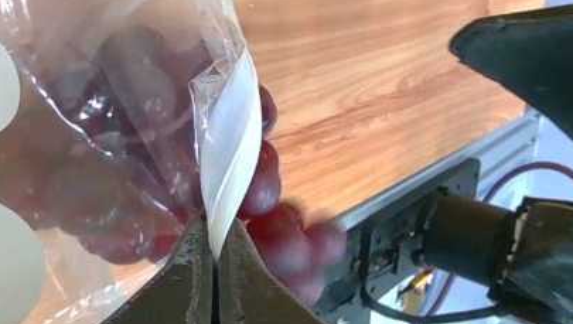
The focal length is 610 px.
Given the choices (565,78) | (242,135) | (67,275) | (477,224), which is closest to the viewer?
(242,135)

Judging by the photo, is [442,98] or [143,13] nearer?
[143,13]

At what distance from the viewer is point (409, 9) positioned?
1.353 feet

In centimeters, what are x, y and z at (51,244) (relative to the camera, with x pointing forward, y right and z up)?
(21.2, -8.4, -2.9)

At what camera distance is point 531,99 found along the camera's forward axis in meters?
0.208

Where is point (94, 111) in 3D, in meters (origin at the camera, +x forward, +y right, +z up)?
(0.204, -0.066, 0.017)

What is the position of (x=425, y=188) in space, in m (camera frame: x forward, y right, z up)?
(0.497, 0.108, -0.021)

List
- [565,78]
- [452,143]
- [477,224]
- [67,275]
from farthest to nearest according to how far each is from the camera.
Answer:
[452,143] → [477,224] → [67,275] → [565,78]

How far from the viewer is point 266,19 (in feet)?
0.971

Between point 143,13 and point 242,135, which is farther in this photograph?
point 143,13

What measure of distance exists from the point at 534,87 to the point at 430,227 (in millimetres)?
305

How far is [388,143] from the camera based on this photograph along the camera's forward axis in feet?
1.435

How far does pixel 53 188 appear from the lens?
20.4 centimetres

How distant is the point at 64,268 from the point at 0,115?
2.48 inches

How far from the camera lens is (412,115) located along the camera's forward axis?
457mm

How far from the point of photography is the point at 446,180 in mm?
521

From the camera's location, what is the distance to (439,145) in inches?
20.22

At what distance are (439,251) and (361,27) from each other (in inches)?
8.25

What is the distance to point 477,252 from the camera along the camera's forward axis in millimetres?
474

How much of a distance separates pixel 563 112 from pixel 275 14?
14.2 cm

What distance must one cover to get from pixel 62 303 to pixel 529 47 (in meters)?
0.182

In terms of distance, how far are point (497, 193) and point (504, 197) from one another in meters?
0.032

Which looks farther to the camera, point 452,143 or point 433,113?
point 452,143
